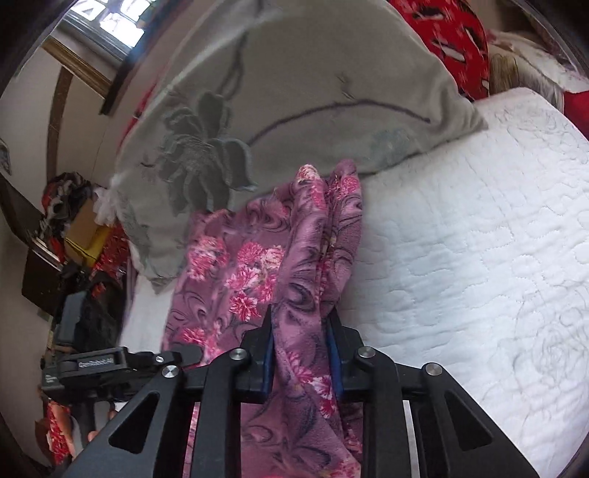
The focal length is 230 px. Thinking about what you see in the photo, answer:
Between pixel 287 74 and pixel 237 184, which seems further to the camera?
pixel 237 184

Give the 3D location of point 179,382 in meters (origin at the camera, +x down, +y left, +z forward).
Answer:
(0.045, 0.040, 0.060)

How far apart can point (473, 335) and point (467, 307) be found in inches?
0.78

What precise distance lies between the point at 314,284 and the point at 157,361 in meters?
0.193

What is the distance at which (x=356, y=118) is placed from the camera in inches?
7.42

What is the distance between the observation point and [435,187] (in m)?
0.173

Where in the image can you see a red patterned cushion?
(452,40)

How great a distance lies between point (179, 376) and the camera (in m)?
0.063

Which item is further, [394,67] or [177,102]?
[177,102]

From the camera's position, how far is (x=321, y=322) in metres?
0.107

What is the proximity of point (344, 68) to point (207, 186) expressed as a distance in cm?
21.8

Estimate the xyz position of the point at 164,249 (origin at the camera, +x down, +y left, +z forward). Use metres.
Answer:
(-0.002, 0.249, 0.374)

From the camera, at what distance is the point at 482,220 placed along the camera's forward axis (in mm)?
132

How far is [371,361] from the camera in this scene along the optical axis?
7.1 centimetres

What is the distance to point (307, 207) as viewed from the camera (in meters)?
0.137

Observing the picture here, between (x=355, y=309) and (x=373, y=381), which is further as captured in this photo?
(x=355, y=309)

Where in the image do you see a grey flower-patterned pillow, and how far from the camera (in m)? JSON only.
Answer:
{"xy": [294, 91], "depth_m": 0.181}

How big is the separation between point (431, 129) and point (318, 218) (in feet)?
0.581

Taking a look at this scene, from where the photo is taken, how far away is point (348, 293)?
17.9 centimetres
